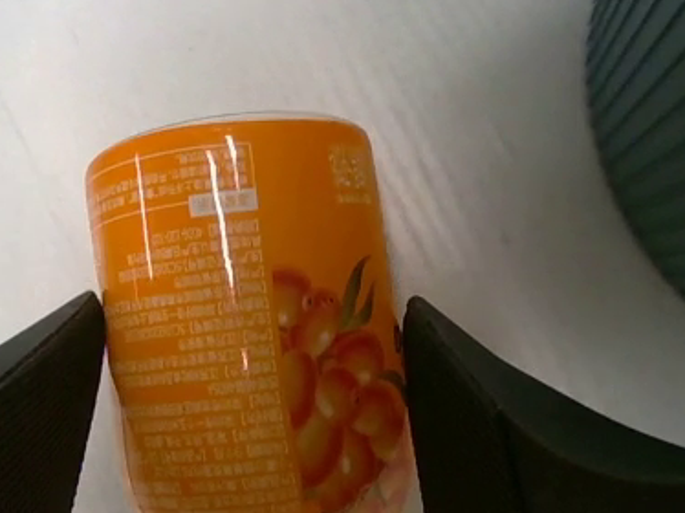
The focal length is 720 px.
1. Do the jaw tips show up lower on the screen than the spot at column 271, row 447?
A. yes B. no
B
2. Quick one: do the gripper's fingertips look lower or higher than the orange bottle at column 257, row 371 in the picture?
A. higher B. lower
A
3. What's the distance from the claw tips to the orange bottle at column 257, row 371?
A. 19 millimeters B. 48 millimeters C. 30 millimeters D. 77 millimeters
C
